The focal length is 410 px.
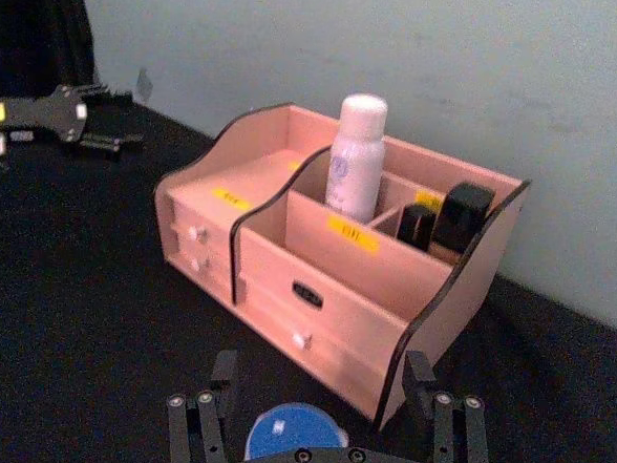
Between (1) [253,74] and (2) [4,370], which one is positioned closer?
(2) [4,370]

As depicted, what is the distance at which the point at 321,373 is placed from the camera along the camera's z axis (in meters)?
0.33

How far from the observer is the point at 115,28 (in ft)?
2.83

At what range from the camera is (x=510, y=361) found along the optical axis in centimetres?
35.3

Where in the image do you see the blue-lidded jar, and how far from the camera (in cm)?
(294, 435), 22.8 cm

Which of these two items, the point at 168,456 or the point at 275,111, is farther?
the point at 275,111

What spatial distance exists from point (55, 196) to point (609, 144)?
628mm

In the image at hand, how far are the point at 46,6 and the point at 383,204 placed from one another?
0.90 meters

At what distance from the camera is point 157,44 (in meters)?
0.78

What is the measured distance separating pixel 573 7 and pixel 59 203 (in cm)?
59.2

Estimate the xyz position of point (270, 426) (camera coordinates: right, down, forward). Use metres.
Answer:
(-0.021, 0.110, 0.230)

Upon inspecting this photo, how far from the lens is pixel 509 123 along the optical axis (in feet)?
1.35

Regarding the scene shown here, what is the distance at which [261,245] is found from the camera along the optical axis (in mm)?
329

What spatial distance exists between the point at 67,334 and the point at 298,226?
0.22 meters

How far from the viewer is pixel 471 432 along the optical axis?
0.12 metres

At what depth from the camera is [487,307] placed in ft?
1.34

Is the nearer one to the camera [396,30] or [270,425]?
[270,425]

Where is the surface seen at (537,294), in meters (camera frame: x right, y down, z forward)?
(0.240, 0.066, 0.433)
